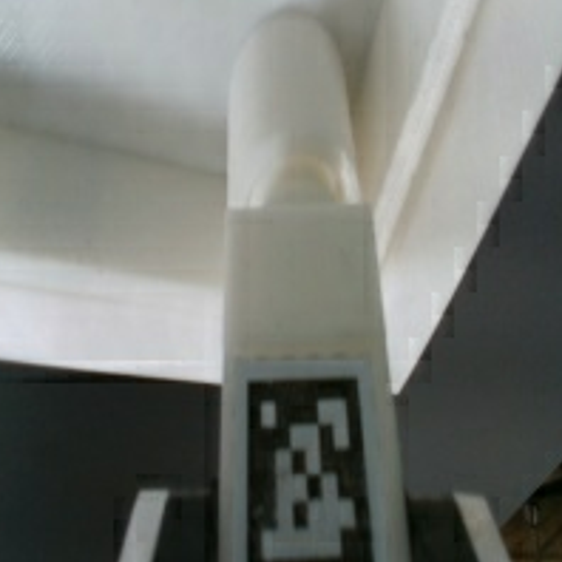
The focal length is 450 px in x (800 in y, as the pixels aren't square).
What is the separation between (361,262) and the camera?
0.266ft

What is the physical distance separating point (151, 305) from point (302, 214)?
59mm

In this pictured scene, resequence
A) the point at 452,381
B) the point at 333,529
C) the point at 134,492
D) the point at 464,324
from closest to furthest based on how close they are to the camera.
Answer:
1. the point at 333,529
2. the point at 464,324
3. the point at 452,381
4. the point at 134,492

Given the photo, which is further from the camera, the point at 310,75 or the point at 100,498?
the point at 100,498

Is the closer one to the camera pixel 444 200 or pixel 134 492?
pixel 444 200

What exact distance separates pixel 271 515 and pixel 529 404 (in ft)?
0.650

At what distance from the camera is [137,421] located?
206 mm

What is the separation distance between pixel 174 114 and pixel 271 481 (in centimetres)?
7.8

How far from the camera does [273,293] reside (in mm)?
79

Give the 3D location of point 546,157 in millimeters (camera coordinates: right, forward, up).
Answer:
(87, 148, 23)

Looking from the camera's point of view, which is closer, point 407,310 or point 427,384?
point 407,310

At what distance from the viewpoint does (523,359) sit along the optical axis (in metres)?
0.203

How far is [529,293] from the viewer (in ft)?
0.594

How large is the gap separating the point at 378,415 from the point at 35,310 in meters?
0.097

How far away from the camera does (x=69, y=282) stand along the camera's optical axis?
4.66 inches

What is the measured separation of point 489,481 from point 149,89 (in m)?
0.228

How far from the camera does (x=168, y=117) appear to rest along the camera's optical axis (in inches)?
5.02

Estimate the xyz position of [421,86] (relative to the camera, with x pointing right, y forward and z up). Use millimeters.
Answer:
(30, 96, 23)

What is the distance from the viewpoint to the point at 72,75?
120mm

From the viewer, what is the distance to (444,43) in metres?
0.091

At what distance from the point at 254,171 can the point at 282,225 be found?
2.2 cm

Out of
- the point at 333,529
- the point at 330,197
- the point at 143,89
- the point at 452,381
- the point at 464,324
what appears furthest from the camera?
the point at 452,381

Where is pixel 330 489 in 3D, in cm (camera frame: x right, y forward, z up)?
(0.8, 7.0, -1.8)
